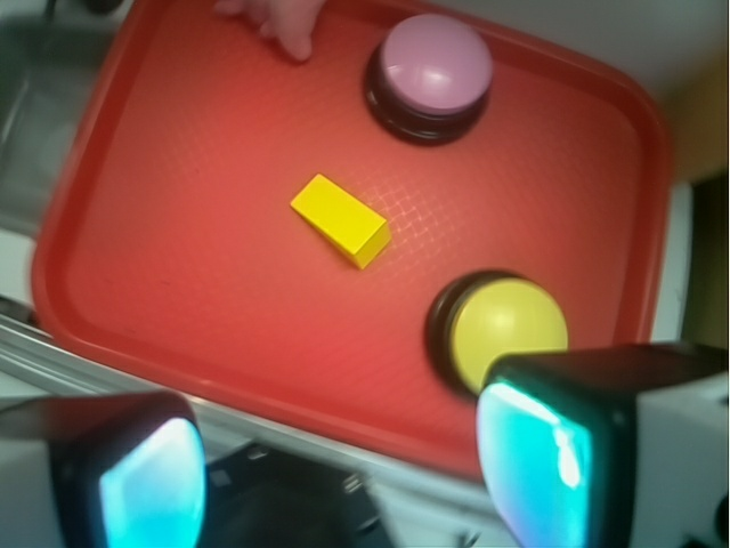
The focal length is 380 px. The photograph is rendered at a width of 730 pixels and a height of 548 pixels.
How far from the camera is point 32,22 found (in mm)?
276

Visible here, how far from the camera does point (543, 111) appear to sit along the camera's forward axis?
28.0 centimetres

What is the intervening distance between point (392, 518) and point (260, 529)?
0.09 metres

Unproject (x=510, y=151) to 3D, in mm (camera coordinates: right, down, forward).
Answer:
(122, -95, 275)

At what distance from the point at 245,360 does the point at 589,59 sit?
13.35 inches

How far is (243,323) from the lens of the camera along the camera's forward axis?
0.826 feet

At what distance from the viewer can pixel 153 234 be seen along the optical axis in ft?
0.83

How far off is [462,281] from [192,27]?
275 millimetres

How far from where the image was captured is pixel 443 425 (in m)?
0.25

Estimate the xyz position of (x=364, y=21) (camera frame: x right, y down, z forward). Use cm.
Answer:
(1.4, -19.7, 27.8)

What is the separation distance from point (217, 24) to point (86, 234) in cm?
18.4

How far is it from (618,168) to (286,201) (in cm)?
25.5

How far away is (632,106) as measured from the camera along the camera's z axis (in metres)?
0.27

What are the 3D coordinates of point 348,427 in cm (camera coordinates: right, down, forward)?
(0.1, 9.5, 23.9)

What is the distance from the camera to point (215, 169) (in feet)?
0.86

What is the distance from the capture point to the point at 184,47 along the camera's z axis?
0.27 m

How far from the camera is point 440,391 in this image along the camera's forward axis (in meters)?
0.25

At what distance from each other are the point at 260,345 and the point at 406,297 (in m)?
0.10
